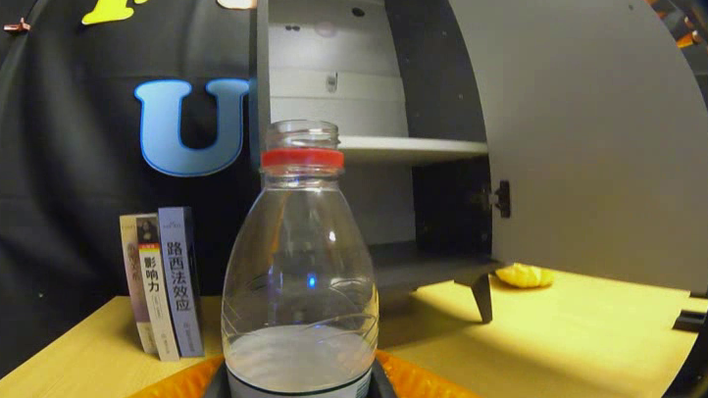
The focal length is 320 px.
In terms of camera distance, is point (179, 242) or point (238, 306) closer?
point (238, 306)

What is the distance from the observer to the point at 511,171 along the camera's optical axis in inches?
17.05

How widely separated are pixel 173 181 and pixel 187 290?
0.418 meters

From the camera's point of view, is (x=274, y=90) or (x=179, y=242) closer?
(x=179, y=242)

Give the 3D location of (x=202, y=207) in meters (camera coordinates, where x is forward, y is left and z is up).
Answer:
(0.713, 0.374, -0.023)

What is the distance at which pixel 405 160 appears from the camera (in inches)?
21.69

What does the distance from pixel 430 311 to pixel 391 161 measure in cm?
33.1

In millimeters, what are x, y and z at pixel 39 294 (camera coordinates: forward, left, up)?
(486, 834, -300)

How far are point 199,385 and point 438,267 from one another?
40.5cm

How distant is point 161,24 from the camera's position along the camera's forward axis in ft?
2.162

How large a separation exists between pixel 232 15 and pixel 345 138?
2.526 ft

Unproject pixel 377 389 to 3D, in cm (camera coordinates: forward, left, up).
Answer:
(10.5, -1.3, -8.6)

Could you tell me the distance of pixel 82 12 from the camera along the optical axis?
1.708 ft

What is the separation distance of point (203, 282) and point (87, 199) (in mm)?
396

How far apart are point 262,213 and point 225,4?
1028mm

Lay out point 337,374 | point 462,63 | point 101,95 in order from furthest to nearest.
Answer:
point 101,95 → point 462,63 → point 337,374

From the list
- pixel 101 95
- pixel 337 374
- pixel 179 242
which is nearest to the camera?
pixel 337 374

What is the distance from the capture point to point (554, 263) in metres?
0.352

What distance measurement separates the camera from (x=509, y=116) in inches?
16.68

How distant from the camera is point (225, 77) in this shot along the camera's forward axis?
2.449ft

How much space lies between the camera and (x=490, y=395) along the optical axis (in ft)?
0.915

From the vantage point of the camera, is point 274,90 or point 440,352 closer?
point 440,352

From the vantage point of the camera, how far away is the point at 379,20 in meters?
0.743
